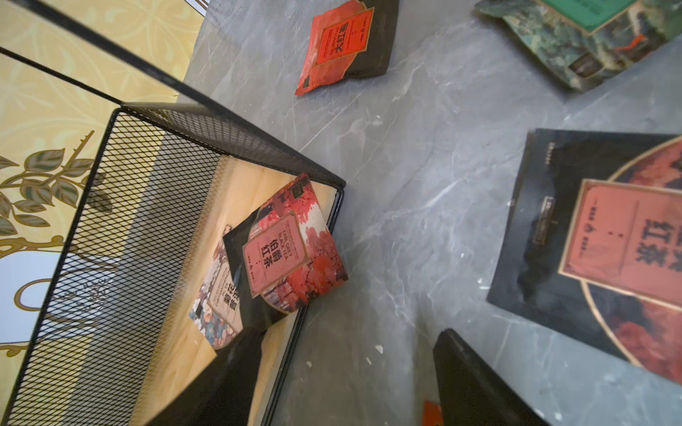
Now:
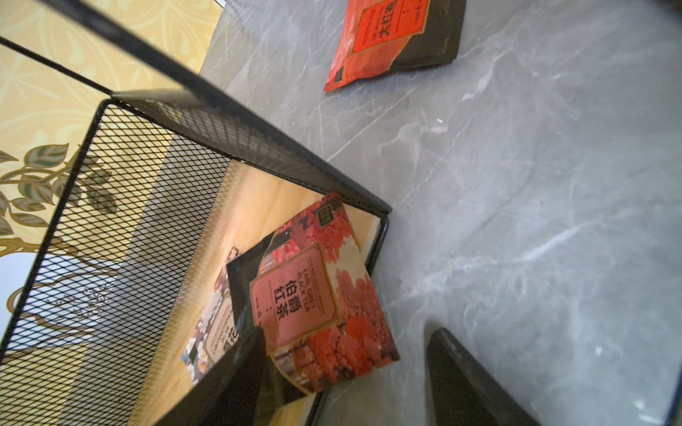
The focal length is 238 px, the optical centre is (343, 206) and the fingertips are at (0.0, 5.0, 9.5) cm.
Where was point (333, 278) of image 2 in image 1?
[304, 233]
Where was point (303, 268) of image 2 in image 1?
[282, 230]
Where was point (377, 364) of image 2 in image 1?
[333, 285]
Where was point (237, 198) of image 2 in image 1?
[228, 187]
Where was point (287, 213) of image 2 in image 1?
[269, 192]
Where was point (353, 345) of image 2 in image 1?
[318, 275]
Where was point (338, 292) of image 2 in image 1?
[307, 242]
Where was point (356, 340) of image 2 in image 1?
[319, 272]
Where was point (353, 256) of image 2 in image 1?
[318, 216]
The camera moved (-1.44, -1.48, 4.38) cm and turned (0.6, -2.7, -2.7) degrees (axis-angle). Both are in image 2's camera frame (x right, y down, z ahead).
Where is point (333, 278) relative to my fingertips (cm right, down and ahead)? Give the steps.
Match in image 1: (304, 233)
Lens distortion: small
Without the rotation = (304, 233) rotated by (-0.6, 2.7, 2.7) degrees = (314, 234)
Disparity in y = 234 − 278 = -44 px
Pixels from centre = 234 − 206 = 28 px
Depth = (focal length × move down − pixels from centre × move ahead) ÷ disparity = (238 × (-1.48) − 28 × 4.38) ÷ (-44) = (-352.24 − 122.64) ÷ (-44) = -474.88 ÷ (-44) = 10.8 cm
Right of the camera ≈ -0.4 cm
Down from the camera ≈ 3.1 cm
From the fingertips = (right, down, depth) − fingertips = (-0.4, 3.1, 10.8) − (0.0, 5.0, 9.5) = (-0.4, -1.9, 1.3) cm
Is that point where the fingertips would close? no
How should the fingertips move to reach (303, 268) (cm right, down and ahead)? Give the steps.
Match in image 1: (282, 230)
Lens distortion: small
Without the rotation = (282, 230) rotated by (-0.6, 2.7, 2.7) degrees = (293, 230)
Disparity in y = 230 − 268 = -38 px
Pixels from centre = 230 − 206 = 24 px
Depth = (focal length × move down − pixels from centre × move ahead) ÷ disparity = (238 × (-1.48) − 24 × 4.38) ÷ (-38) = (-352.24 − 105.12) ÷ (-38) = -457.36 ÷ (-38) = 12.0 cm
Right of the camera ≈ -2.0 cm
Down from the camera ≈ 2.9 cm
From the fingertips = (right, down, depth) − fingertips = (-2.0, 2.9, 12.0) − (0.0, 5.0, 9.5) = (-2.0, -2.1, 2.5) cm
Is that point where the fingertips would close? no
